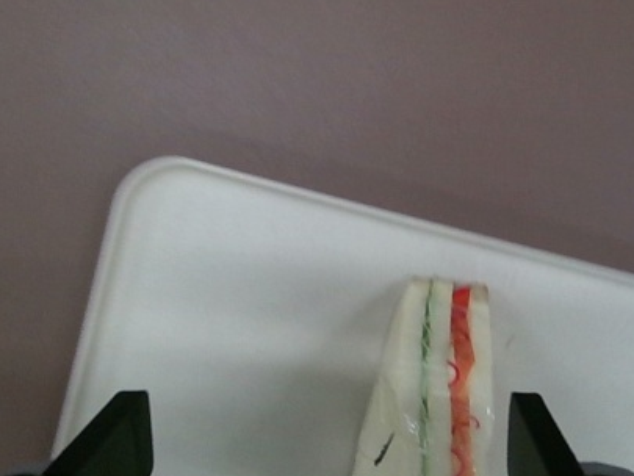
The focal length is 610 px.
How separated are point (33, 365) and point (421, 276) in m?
0.23

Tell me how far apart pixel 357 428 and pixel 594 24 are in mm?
279

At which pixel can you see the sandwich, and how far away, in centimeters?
[431, 436], 29.6 centimeters

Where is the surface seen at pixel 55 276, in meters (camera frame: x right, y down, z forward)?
(-0.146, 0.021, 0.360)

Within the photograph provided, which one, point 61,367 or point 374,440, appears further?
point 61,367

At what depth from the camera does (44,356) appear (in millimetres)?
364

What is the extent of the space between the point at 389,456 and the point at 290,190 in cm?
15.2

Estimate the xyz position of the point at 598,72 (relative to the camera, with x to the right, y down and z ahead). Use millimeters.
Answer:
(168, -99, 343)

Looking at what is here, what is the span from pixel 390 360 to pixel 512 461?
18.7 cm

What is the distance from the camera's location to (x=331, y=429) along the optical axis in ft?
1.20

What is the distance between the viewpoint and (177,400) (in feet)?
1.19

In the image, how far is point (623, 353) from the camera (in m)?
0.36

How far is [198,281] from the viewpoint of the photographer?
35.6cm

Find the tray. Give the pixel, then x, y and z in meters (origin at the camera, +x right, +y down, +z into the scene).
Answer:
(237, 277), at (-0.045, 0.023, 0.356)

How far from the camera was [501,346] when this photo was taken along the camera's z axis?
0.36 m

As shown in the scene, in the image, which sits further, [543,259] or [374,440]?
[543,259]

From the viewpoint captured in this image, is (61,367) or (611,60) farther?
(61,367)

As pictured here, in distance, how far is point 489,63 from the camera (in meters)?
0.34

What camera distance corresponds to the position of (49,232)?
14.06 inches
